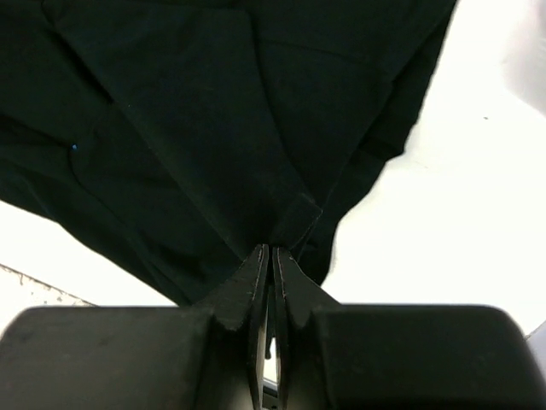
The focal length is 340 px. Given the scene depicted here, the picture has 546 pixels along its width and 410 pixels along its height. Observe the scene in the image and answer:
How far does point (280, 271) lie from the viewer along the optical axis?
0.350 feet

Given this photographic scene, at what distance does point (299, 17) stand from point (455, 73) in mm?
117

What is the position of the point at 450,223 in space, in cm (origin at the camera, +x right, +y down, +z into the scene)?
(15.3, 1.7, 28.2)

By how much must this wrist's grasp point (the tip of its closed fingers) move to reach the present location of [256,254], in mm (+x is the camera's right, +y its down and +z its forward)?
(-5, -2, -23)

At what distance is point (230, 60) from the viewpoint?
0.23 m

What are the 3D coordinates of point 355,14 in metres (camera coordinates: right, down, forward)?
(0.056, -0.124, 0.219)

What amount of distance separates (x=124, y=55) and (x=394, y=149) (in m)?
0.20

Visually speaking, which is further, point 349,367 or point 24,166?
point 24,166

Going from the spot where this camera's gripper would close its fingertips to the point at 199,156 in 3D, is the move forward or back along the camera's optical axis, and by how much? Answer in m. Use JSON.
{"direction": "forward", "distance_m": 0.092}

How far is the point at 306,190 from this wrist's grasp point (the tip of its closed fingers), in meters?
0.11

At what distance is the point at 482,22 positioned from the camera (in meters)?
0.22

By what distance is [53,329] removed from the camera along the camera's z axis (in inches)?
1.27

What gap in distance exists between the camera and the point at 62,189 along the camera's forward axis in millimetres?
292

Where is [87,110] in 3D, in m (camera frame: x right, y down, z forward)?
(-0.142, -0.072, 0.259)

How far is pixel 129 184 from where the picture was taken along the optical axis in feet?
0.92

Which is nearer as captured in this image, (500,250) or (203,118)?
(203,118)

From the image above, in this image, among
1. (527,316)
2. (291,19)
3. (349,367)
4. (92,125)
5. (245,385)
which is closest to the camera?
(349,367)

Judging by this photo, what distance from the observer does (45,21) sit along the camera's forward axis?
0.762ft

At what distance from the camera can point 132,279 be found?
334 mm

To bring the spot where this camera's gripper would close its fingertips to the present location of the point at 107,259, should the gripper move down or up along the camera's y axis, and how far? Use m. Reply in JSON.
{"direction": "down", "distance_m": 0.031}

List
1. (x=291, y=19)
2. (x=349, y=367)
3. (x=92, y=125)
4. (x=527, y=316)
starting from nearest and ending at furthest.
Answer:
1. (x=349, y=367)
2. (x=291, y=19)
3. (x=92, y=125)
4. (x=527, y=316)

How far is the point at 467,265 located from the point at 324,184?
0.513 feet

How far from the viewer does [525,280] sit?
0.979 ft

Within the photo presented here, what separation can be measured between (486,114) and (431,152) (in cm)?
4.5

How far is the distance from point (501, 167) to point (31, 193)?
39.1 centimetres

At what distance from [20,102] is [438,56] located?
315 millimetres

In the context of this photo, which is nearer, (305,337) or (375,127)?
(305,337)
